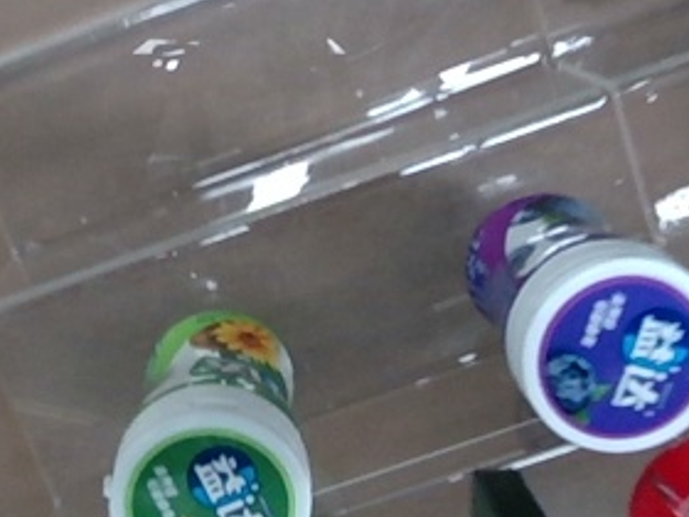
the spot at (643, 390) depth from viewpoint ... 259 mm
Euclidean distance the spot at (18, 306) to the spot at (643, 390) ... 268 mm
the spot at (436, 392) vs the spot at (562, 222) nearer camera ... The spot at (562, 222)
